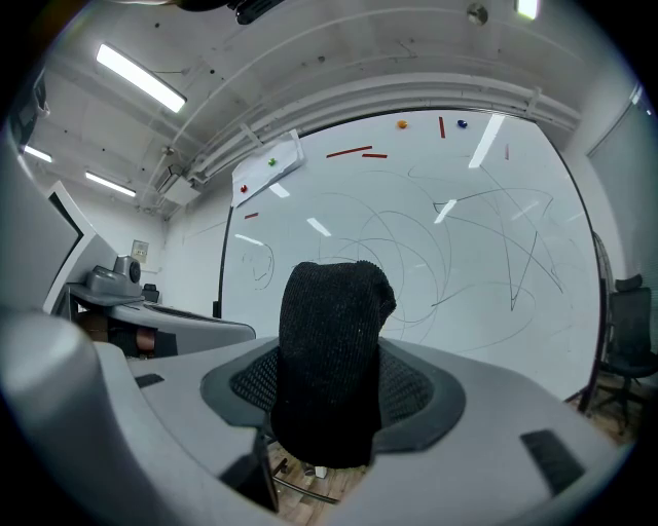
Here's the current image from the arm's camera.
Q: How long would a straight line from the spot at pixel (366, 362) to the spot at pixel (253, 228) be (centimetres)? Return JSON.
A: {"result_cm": 47}
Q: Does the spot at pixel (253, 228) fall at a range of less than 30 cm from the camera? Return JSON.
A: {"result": false}
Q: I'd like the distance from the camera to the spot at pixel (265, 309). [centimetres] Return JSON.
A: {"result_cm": 37}
